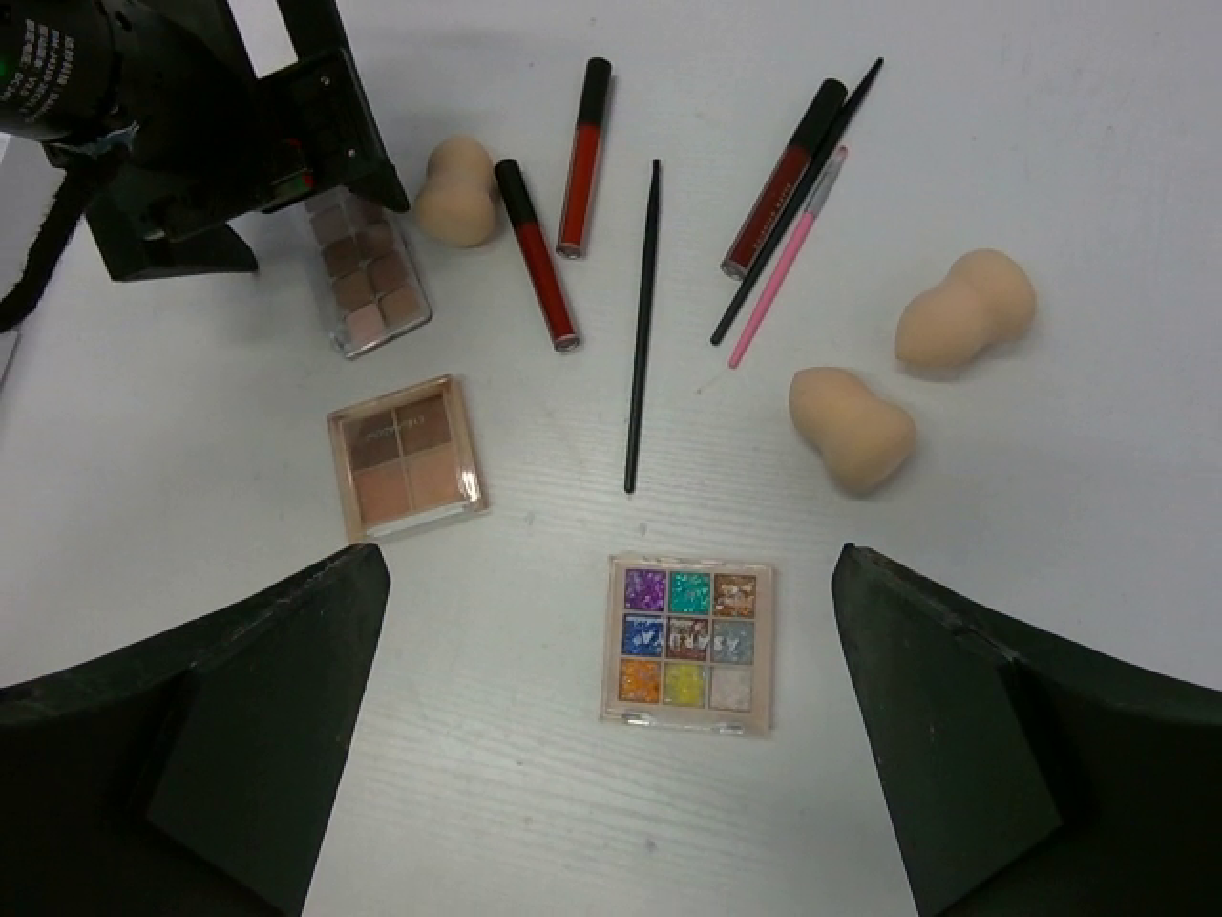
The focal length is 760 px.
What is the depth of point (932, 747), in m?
0.102
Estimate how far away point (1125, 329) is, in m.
0.310
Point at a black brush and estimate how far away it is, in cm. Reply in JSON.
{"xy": [644, 325], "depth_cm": 35.0}
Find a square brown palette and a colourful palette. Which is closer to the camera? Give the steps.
Square brown palette: at (405, 453), depth ≈ 35.9 cm
Colourful palette: at (692, 642), depth ≈ 31.6 cm
Comparison: 31.6 < 35.9
Closer to the camera: colourful palette
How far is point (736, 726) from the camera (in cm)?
30.9
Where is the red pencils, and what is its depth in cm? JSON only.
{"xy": [537, 253], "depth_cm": 36.0}
